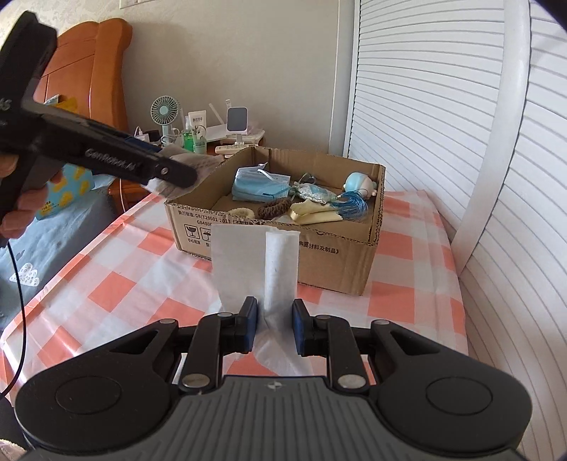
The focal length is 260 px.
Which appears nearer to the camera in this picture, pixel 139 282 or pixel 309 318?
pixel 309 318

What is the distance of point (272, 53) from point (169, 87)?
1.370 ft

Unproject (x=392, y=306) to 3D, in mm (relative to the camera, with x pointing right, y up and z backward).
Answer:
(134, -72, -273)

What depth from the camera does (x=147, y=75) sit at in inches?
31.27

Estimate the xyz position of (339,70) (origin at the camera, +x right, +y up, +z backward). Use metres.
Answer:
(0.249, 0.663, -0.832)

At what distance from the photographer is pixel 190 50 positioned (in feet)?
2.498

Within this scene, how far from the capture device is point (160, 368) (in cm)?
6.4

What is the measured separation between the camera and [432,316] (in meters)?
0.257

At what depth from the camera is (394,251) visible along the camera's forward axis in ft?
1.142

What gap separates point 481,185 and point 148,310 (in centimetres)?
47.7

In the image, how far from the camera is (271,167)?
1.631 ft

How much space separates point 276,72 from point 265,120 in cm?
20.4

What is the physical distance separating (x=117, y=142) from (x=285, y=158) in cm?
38.8

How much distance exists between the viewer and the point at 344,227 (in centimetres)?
36.1

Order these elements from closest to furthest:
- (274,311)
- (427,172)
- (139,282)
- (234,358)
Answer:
(274,311), (234,358), (139,282), (427,172)

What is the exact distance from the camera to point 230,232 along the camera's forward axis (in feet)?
0.421

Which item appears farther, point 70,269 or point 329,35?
point 329,35

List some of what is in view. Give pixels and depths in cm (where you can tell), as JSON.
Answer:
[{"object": "white folded cloth", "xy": [255, 262], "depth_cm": 13.1}, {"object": "worktop", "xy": [106, 284], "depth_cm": 30.4}, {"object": "yellow cloth", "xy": [312, 213], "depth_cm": 37.7}, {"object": "open cardboard box", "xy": [369, 255], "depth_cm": 24.5}, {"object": "brown hair tie", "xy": [273, 209]}, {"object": "small blue doll", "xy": [358, 183], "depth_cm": 40.9}]
